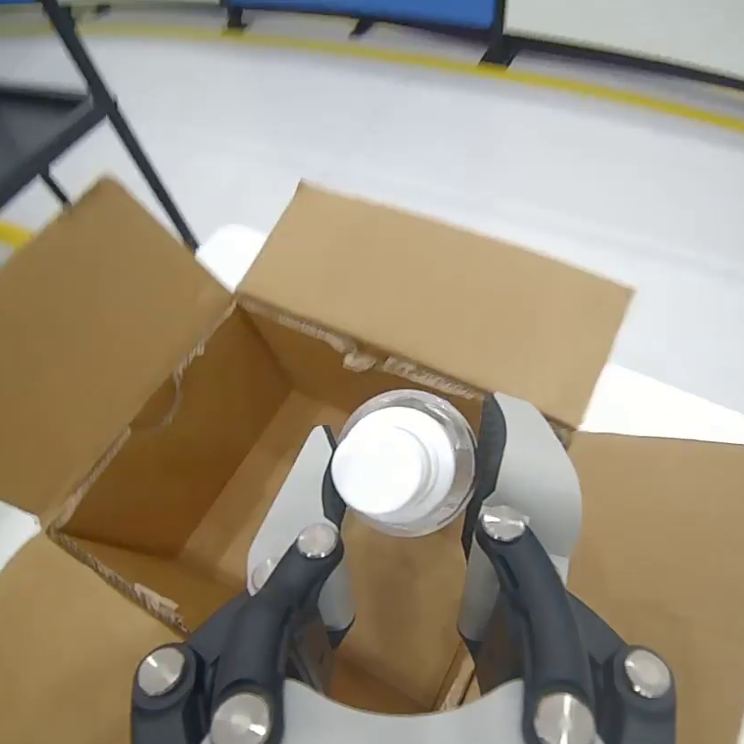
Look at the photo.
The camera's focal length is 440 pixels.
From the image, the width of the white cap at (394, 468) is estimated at 27 millimetres.
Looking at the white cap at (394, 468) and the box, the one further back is the box.
